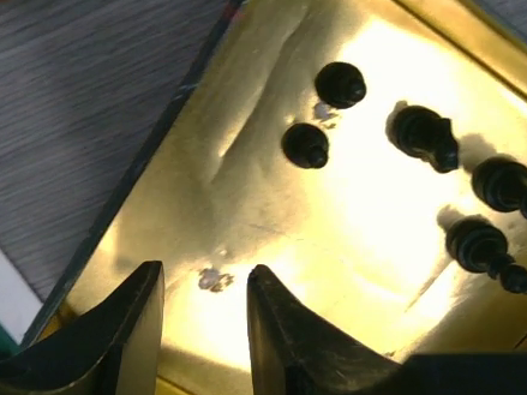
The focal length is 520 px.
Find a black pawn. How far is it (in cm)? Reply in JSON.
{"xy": [474, 241], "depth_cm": 19.0}
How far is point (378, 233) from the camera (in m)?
0.200
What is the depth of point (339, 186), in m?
0.194
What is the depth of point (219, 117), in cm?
18.6
